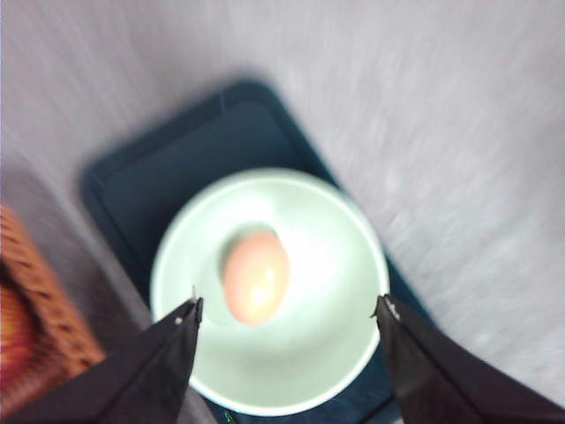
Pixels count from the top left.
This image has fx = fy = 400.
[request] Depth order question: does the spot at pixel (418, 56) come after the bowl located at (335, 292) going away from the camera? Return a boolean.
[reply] true
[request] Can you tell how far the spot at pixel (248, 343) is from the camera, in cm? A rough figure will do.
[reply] 28
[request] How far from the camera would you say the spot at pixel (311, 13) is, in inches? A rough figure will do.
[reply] 14
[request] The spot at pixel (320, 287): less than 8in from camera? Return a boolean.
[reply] false
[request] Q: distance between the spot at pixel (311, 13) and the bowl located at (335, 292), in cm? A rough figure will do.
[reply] 23
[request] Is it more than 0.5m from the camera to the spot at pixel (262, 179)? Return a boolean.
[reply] false
